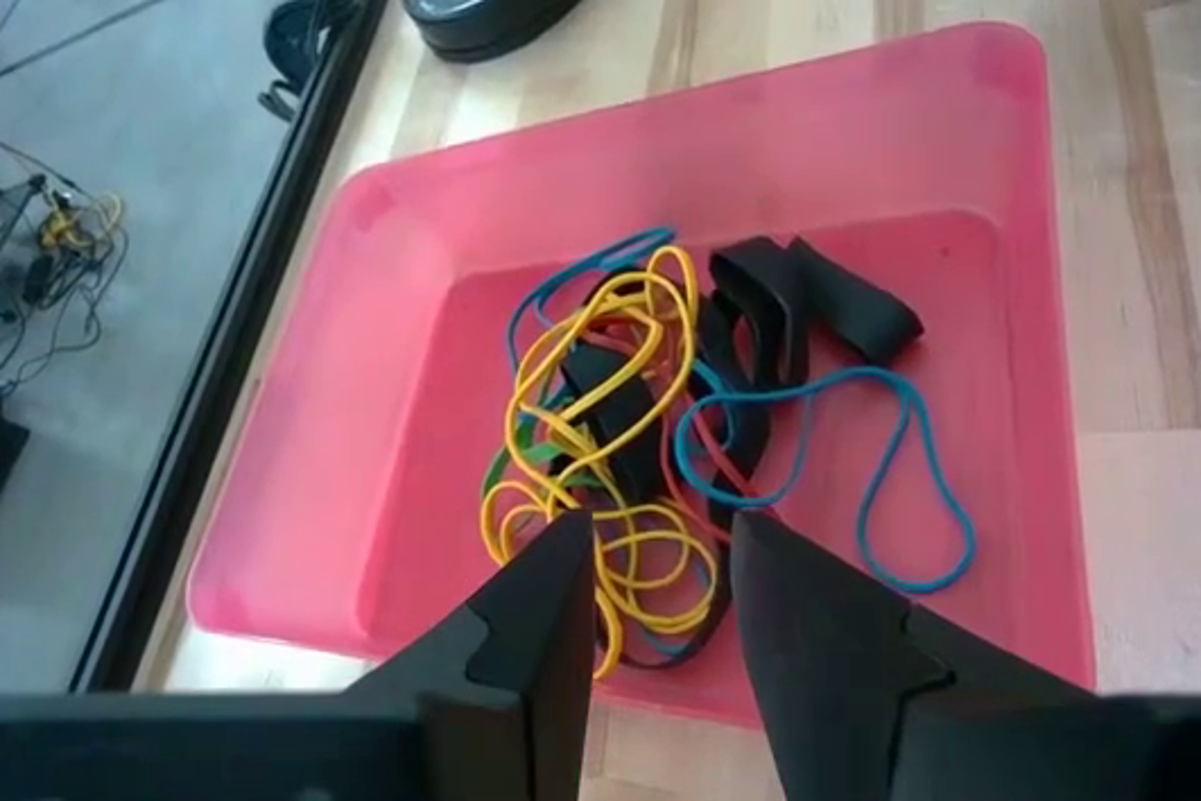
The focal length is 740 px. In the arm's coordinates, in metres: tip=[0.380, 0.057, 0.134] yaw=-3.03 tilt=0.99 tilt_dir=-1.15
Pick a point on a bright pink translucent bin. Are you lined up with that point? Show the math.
Bright pink translucent bin: at (871, 150)
Spot straight below the gripper: (819, 701)
Gap right in the image ≈ 0.050 m
Gap up in the image ≈ 0.155 m
Image right, in the arm's axes = (cos(yaw), sin(yaw)) = (cos(-3.03), sin(-3.03)) = (-0.994, -0.111)
Image up, in the arm's axes = (-sin(yaw), cos(yaw)) = (0.111, -0.994)
Move = gap right · image right + gap up · image up = 0.050 · (-0.994, -0.111) + 0.155 · (0.111, -0.994) = (-0.032, -0.160) m
New position = tip + move = (0.380, 0.057) + (-0.032, -0.160) = (0.348, -0.103) m
Distance to move = √((-0.032)² + (-0.160)²) = 0.163 m
Lined up (within 0.02 m)? 0.163 ≥ 0.02, so no
